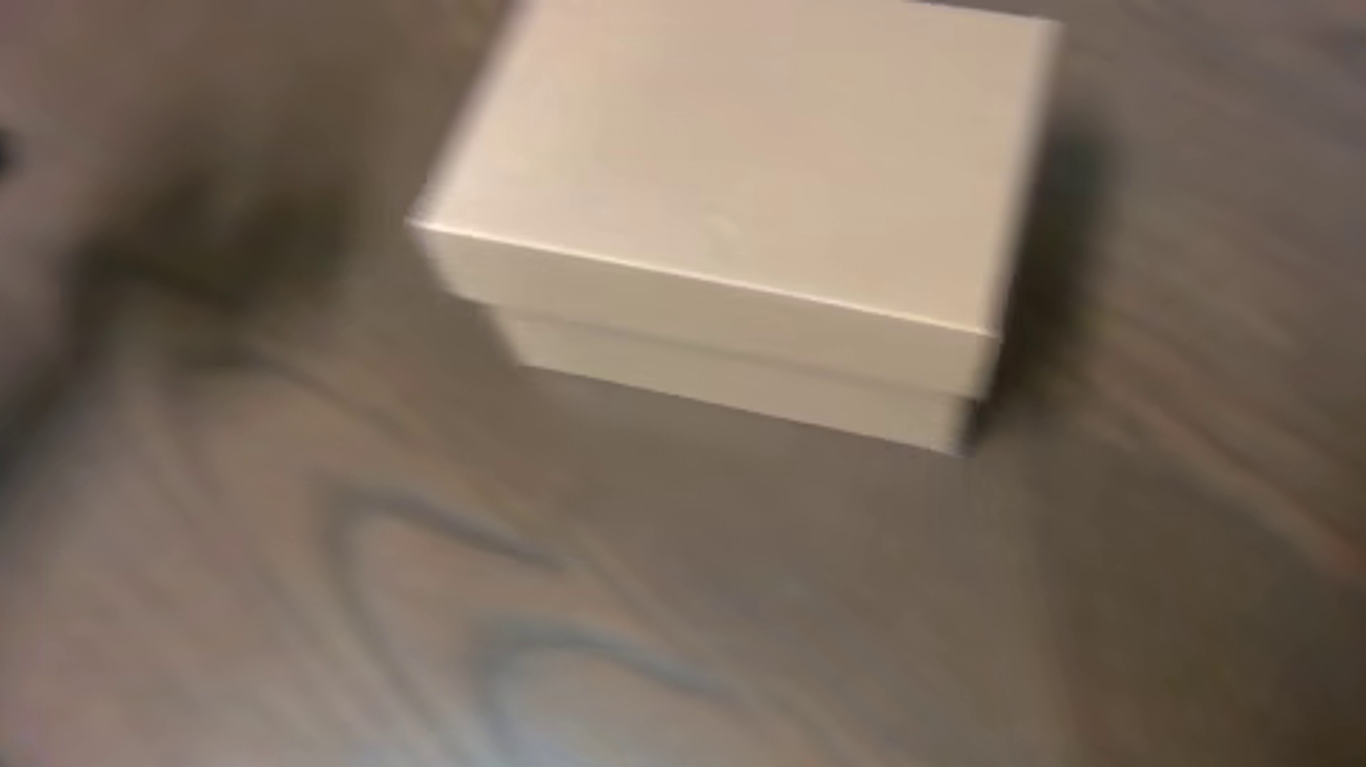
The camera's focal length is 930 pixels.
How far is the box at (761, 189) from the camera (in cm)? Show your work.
Physical span ~ 19.6 cm
Edges: (454, 129), (1016, 240)
Apparent span = sqrt((1016 - 454)**2 + (240 - 129)**2) = 573 px
Distance = focal length * physical span / apparent span = 930 * 19.6 / 573 = 31.8 cm
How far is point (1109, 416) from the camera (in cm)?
38.4
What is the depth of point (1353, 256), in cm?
40.1
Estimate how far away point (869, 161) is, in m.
0.304
